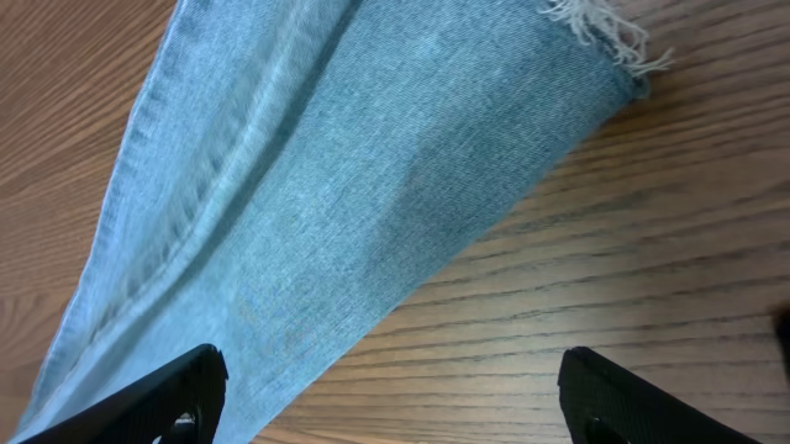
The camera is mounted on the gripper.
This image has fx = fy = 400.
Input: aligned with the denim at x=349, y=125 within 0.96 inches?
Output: No.
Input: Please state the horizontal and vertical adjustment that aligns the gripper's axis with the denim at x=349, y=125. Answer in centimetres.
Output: The gripper should go 1.8 centimetres left and 3.8 centimetres up.
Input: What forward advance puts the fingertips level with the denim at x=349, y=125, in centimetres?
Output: 9.6 centimetres along the approach axis.
